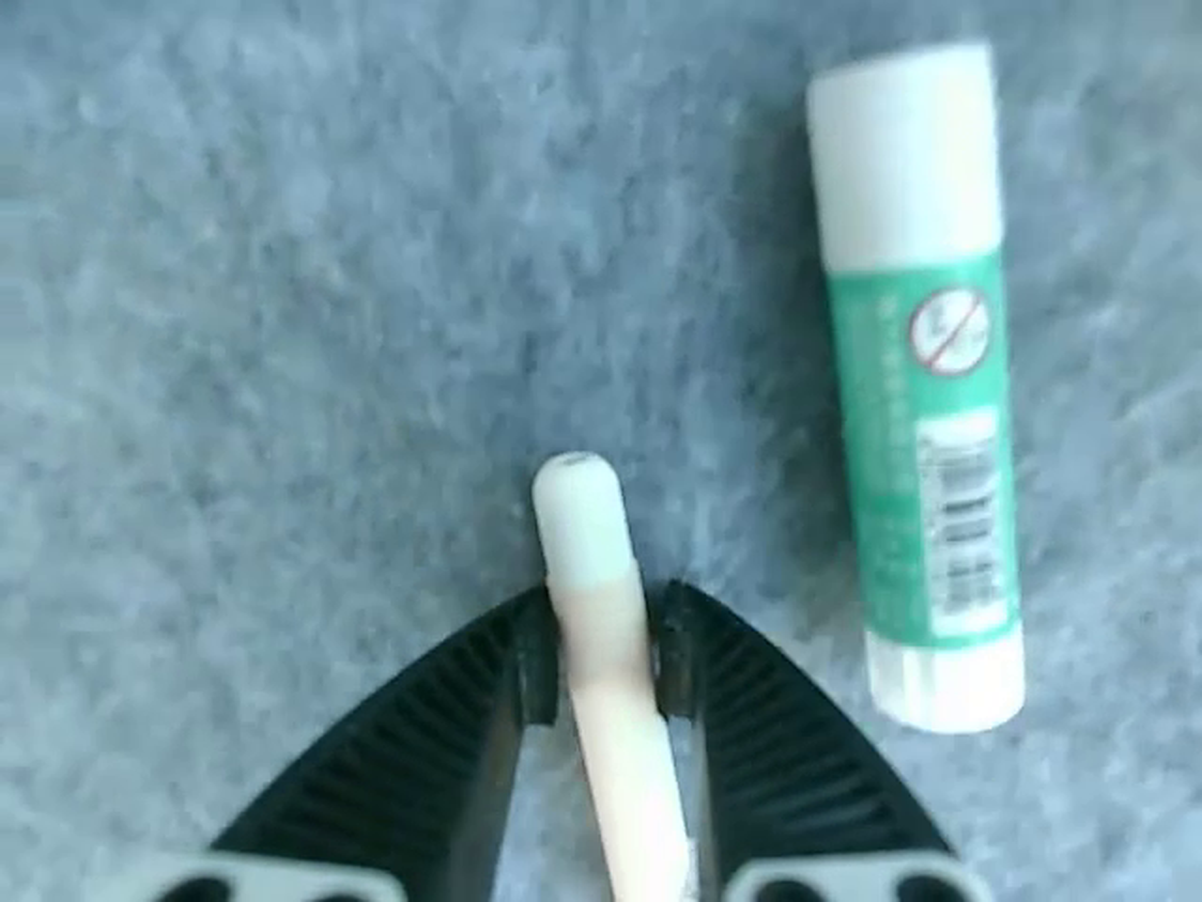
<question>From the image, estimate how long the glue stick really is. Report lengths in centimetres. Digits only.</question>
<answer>8.0</answer>
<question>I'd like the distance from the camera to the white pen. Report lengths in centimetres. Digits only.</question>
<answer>10.8</answer>
